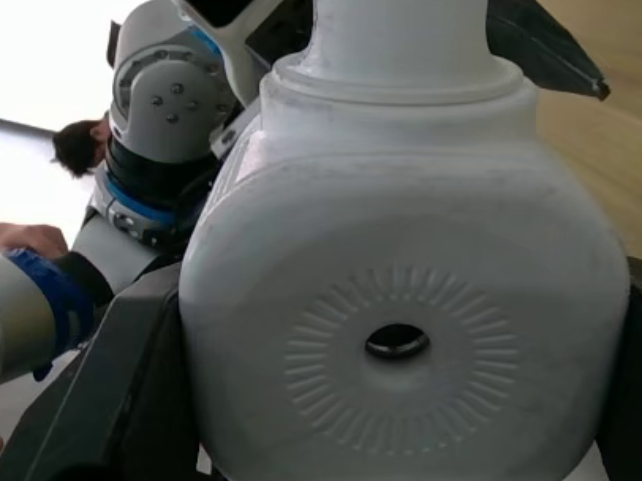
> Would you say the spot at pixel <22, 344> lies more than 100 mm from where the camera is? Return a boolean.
True
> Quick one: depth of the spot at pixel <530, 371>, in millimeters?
79 mm
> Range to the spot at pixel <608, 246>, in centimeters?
7 cm
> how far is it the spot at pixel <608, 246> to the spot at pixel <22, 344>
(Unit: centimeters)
29 cm
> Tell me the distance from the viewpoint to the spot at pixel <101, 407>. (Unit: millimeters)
63 mm
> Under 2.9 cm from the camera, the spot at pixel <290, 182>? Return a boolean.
False
